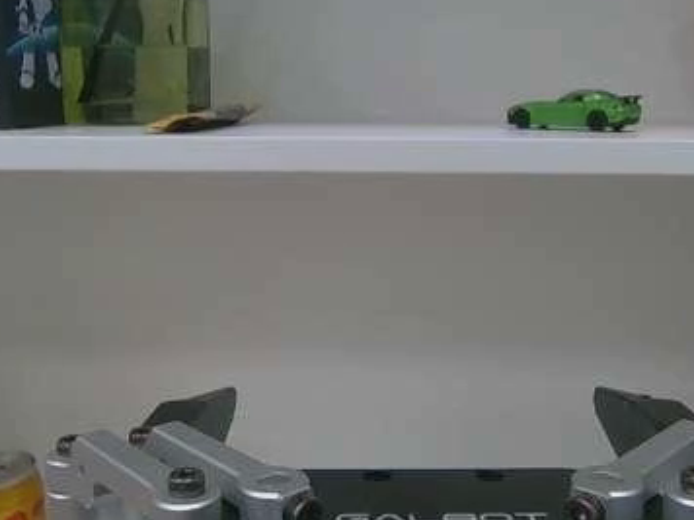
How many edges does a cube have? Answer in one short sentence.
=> A cube has 12 edges.
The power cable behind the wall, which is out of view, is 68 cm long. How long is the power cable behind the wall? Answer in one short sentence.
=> The power cable is 68 cm long.
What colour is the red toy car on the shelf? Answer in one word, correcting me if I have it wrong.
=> Green
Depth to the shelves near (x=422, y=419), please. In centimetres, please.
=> 68.4cm
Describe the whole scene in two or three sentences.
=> A white shelf runs across the upper part of the view, holding a green toy car on the right and a greenish box-like object, a dark item and a small flat yellowish-brown object on the left. Below it is a plain, pale wall. Silver and black gripper parts fill the bottom edge, with part of a yellow-orange can at the lower left.
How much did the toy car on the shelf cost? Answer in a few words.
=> Can't tell from the photo.
